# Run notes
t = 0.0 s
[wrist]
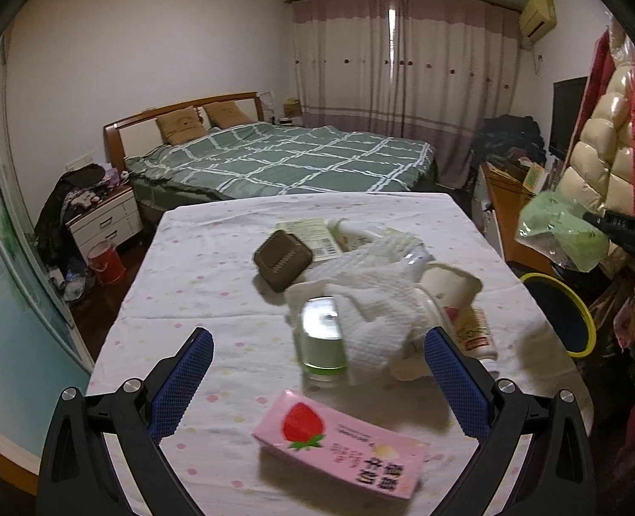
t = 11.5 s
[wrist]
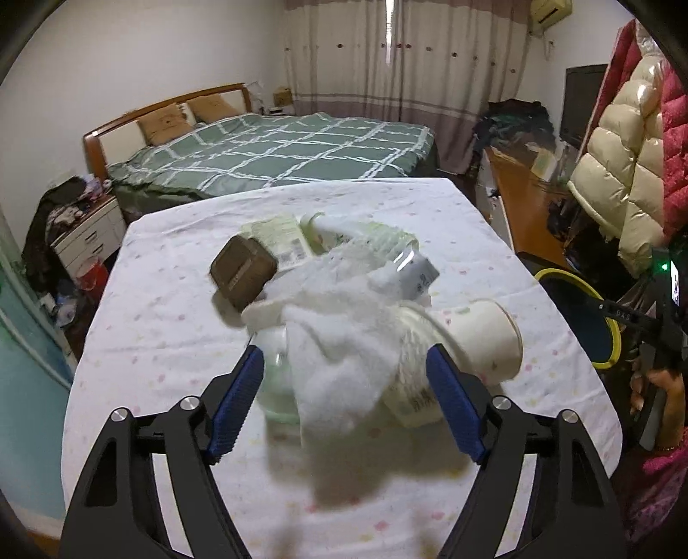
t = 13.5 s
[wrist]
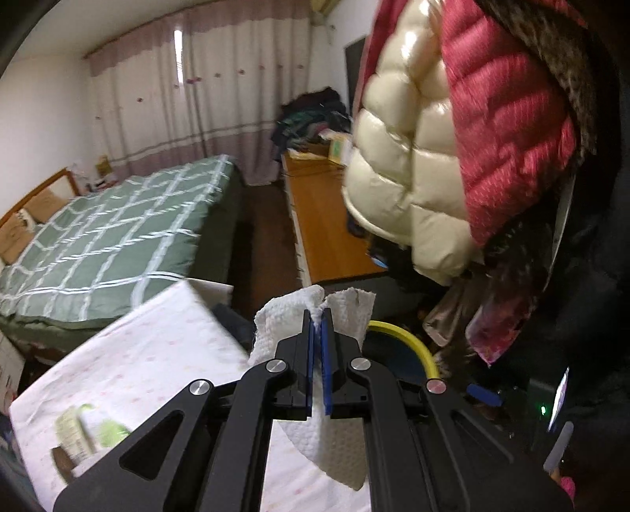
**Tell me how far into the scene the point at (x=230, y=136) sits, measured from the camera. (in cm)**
246.0

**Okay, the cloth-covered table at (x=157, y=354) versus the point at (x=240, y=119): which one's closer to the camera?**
cloth-covered table at (x=157, y=354)

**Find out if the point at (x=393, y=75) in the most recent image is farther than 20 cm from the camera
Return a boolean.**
True

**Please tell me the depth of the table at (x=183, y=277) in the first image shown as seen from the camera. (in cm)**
34.7

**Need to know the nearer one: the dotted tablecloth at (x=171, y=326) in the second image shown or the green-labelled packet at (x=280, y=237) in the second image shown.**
dotted tablecloth

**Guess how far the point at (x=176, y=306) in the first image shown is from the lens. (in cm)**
30.0

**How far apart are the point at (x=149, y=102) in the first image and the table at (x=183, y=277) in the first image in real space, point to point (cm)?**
237.1

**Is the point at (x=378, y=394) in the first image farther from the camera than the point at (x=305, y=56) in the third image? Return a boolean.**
False

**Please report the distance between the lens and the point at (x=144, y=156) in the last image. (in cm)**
230.1

